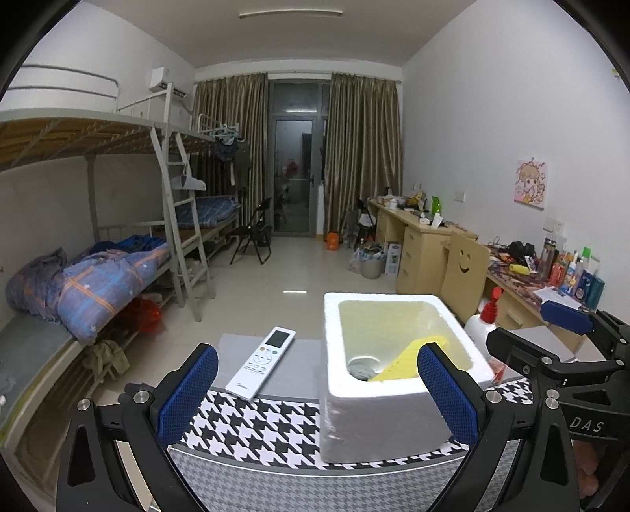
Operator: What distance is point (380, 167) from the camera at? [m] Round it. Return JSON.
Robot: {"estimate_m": 3.4}
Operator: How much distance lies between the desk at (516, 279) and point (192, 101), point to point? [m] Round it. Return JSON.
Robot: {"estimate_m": 4.6}
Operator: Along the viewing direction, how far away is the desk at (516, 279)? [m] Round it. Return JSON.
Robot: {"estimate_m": 0.8}
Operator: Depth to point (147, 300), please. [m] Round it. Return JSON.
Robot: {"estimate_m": 1.5}
